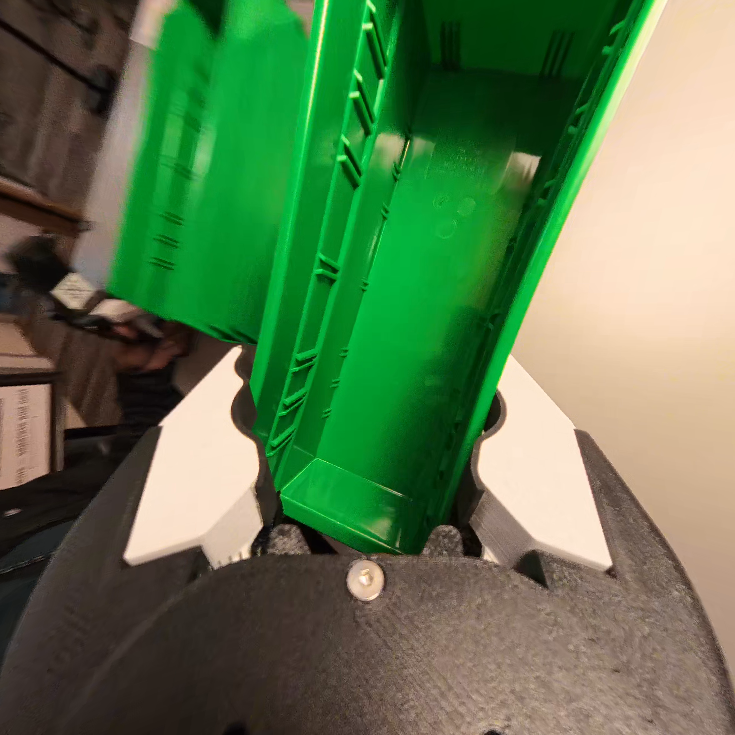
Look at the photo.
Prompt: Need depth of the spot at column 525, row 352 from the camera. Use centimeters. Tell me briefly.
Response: I'd estimate 26.9 cm.

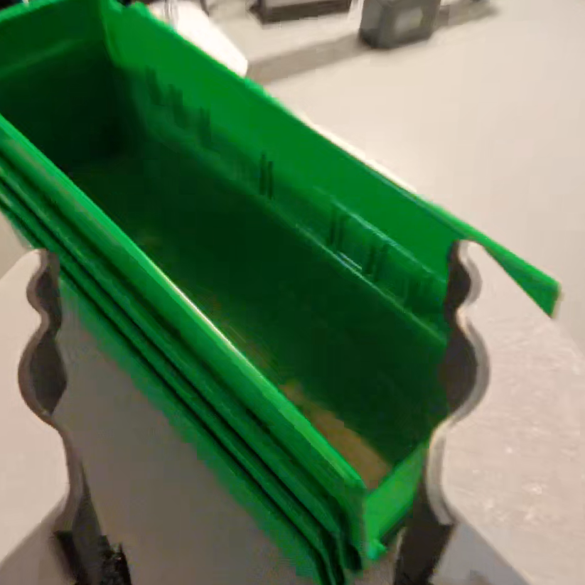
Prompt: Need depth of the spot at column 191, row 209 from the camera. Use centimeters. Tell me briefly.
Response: I'd estimate 34.8 cm.

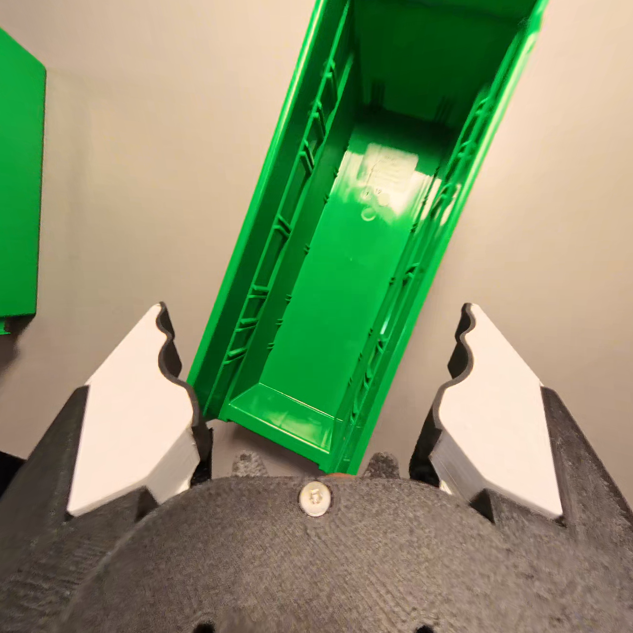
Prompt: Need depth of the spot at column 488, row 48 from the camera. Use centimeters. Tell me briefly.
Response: I'd estimate 14.6 cm.

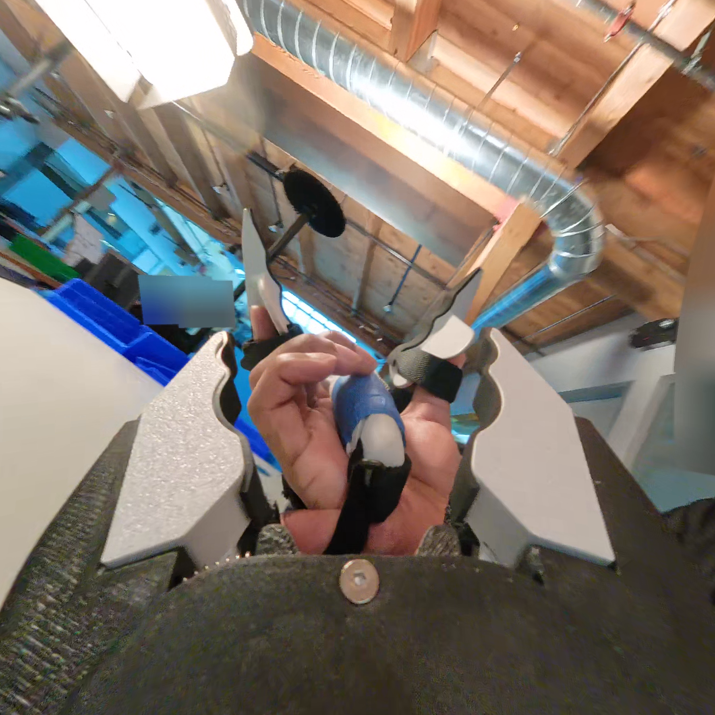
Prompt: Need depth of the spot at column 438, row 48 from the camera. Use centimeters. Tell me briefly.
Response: I'd estimate 223.6 cm.

